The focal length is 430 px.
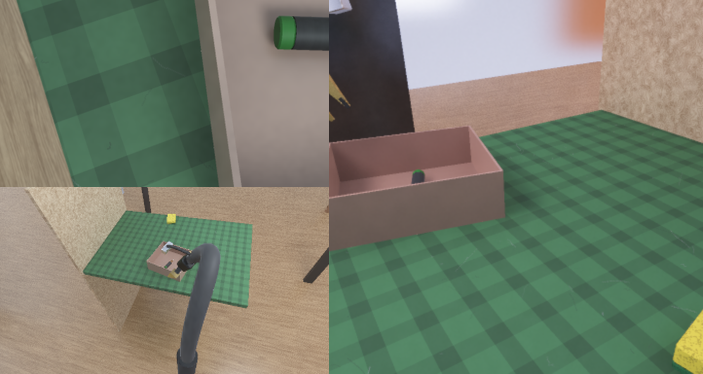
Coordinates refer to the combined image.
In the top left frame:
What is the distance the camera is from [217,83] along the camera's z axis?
0.18m

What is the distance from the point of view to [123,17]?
0.812ft

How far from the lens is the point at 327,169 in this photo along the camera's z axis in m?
0.23

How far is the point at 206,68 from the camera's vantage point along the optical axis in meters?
0.23

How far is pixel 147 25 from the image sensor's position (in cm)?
24.6
